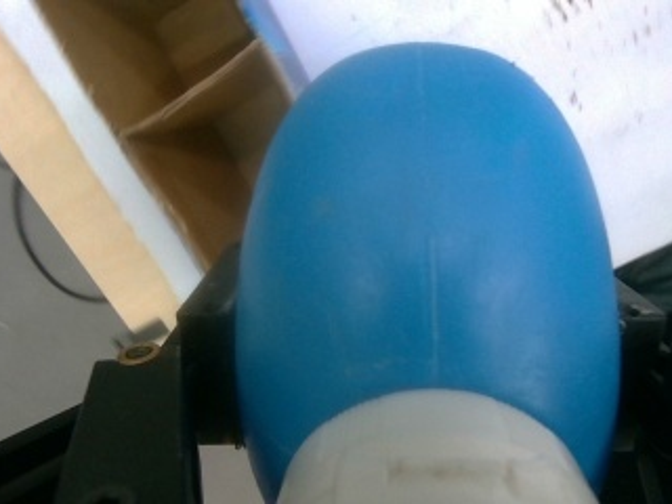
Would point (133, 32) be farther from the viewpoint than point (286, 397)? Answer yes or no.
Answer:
Yes
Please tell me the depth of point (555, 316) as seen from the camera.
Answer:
62 millimetres
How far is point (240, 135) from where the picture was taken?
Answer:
405 millimetres
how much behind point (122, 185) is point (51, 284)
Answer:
786 millimetres
